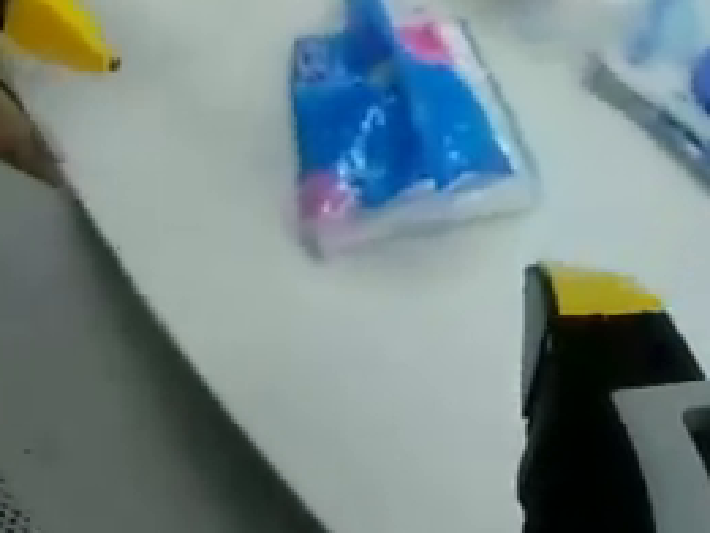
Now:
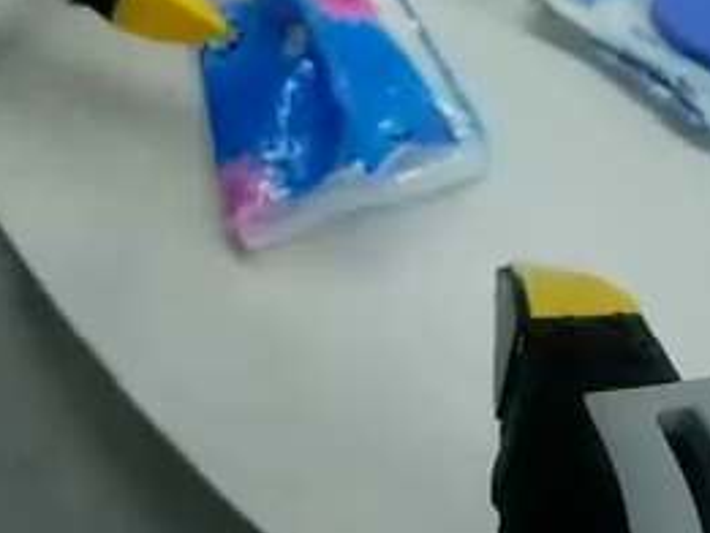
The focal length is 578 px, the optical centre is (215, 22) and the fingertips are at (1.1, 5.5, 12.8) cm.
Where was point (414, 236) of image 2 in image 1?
[470, 254]
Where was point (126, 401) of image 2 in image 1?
[195, 378]
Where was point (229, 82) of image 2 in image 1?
[316, 106]
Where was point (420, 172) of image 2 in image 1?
[477, 198]
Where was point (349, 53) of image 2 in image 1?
[427, 90]
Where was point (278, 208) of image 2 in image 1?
[352, 219]
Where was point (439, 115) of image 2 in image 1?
[499, 151]
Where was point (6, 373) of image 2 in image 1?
[80, 343]
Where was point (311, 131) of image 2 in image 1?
[388, 155]
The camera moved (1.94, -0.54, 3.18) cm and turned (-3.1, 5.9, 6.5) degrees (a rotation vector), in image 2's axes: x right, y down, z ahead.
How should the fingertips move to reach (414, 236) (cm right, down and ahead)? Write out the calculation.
Match in image 1: (470, 254)
Lens distortion: too large to triangulate
Depth by eye ≈ 19.5 cm
Right of the camera ≈ 7.4 cm
Down from the camera ≈ 8.0 cm
Offset = (right, down, depth) - fingertips = (7.4, 8.0, 19.5) - (1.1, 5.5, 12.8) = (6.3, 2.5, 6.7) cm
If I closed now, would that point be between the fingertips? no
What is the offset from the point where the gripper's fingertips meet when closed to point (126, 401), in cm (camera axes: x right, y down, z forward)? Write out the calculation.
Match in image 1: (195, 378)
Lens distortion: too large to triangulate
Depth by eye ≈ 18.7 cm
Right of the camera ≈ -3.5 cm
Down from the camera ≈ 14.7 cm
Offset = (right, down, depth) - fingertips = (-3.5, 14.7, 18.7) - (1.1, 5.5, 12.8) = (-4.6, 9.2, 5.9) cm
If I closed now, would that point be between the fingertips? no
